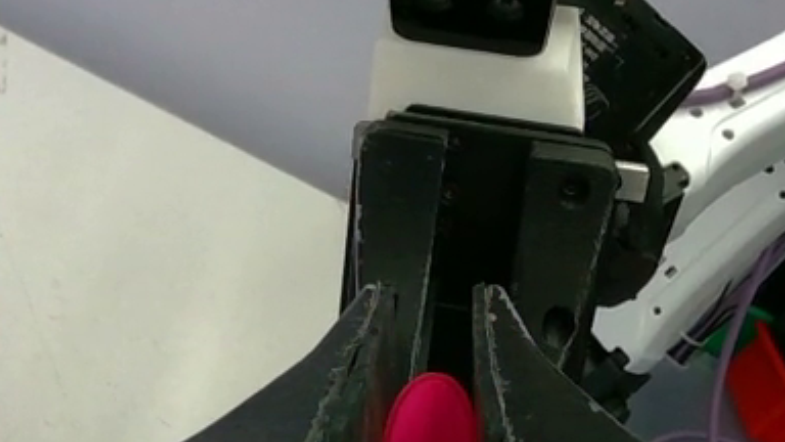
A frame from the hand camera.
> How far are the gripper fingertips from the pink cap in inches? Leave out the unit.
1.2
